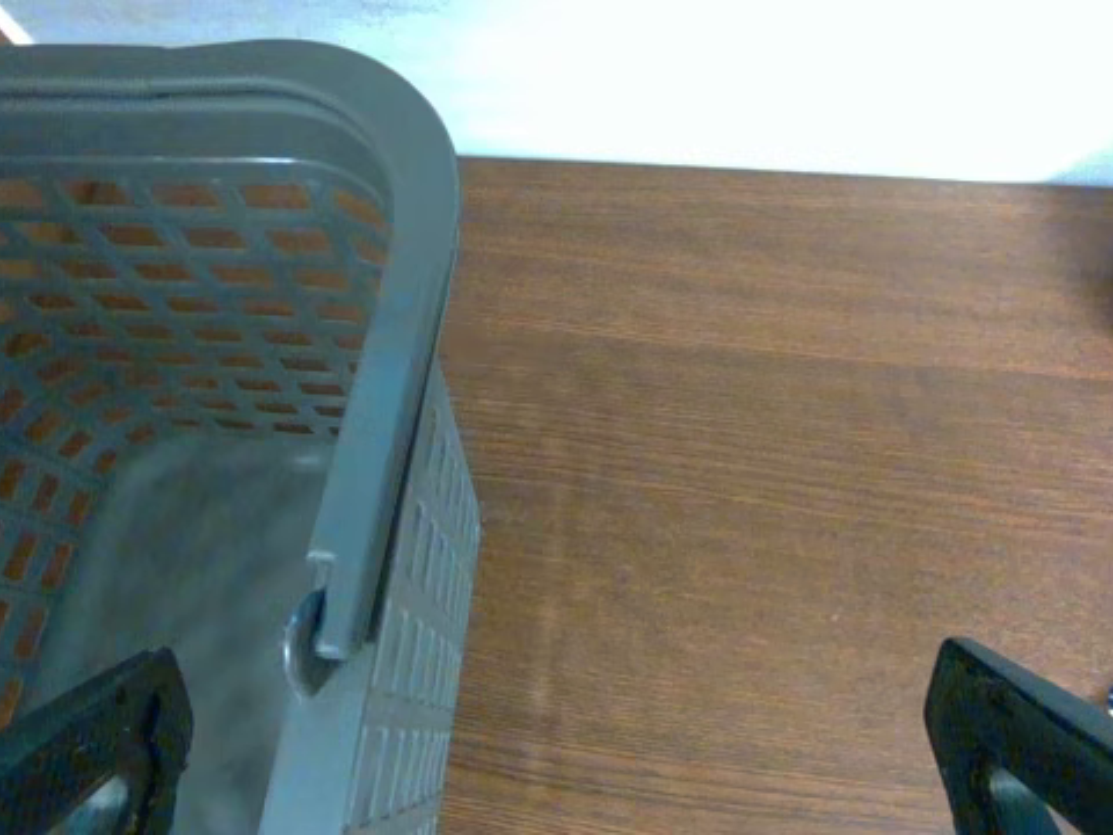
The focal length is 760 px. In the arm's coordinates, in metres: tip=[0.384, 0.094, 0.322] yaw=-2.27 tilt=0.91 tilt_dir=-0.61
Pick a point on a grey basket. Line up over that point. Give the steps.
Grey basket: at (390, 349)
Going straight down, the gripper lands at: (631, 758)
Error right in the picture ≈ -0.054 m
Error up in the picture ≈ 0.092 m
Picture right, in the arm's axes = (cos(yaw), sin(yaw)) = (cos(-2.27), sin(-2.27)) = (-0.644, -0.765)
Picture up, in the arm's axes = (-sin(yaw), cos(yaw)) = (0.765, -0.644)
Move = error right × picture right + error up × picture up = -0.054 × (-0.644, -0.765) + 0.092 × (0.765, -0.644) = (0.105, -0.018) m
Goal = tip + move = (0.384, 0.094) + (0.105, -0.018) = (0.489, 0.076) m
Length of the move = √(0.105² + (-0.018)²) = 0.107 m
Lined up before moving (within 0.02 m)? 0.107 ≥ 0.02, so no
